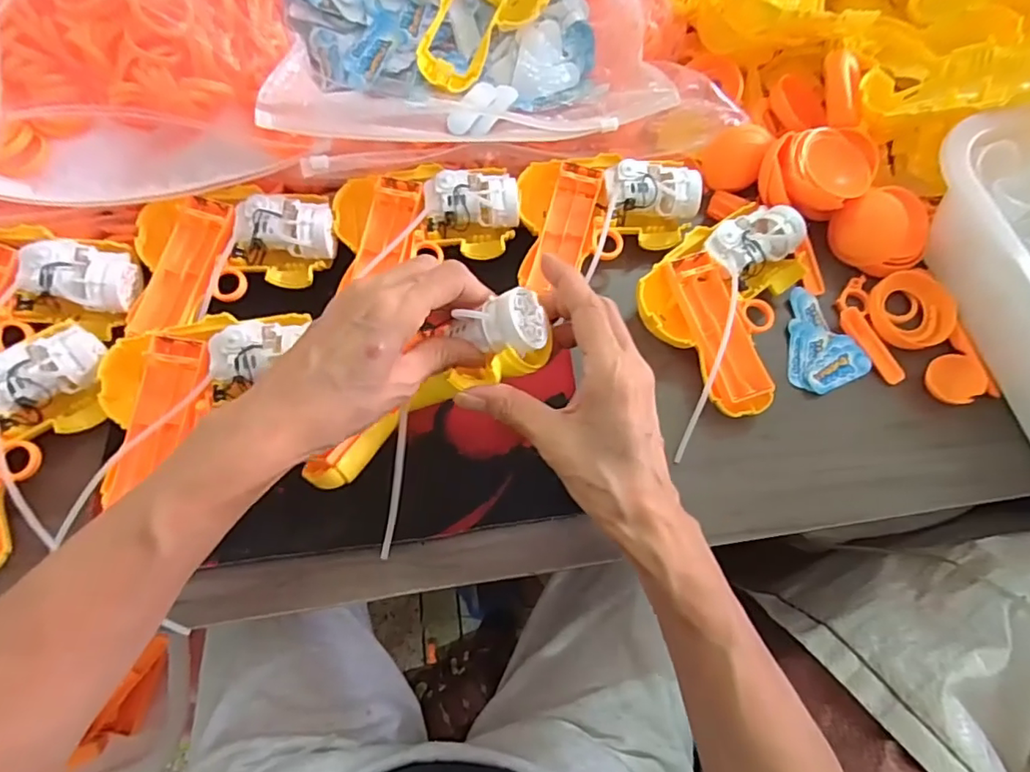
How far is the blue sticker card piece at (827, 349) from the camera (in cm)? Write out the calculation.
Edge pixels: (802, 287), (802, 390)
Real span ≈ 7.7 cm
Apparent span = 390 - 287 = 103 px
Focal length ≈ 560 px
Depth = focal length * real span / apparent span = 560 * 7.7 / 103 = 41.9 cm
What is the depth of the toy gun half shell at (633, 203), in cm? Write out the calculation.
Edge pixels: (520, 266), (703, 182)
Real span ≈ 15.5 cm
Apparent span = sqrt((703 - 520)^2 + (266 - 182)^2) = 201 px
Depth = focal length * real span / apparent span = 560 * 15.5 / 201 = 43.2 cm
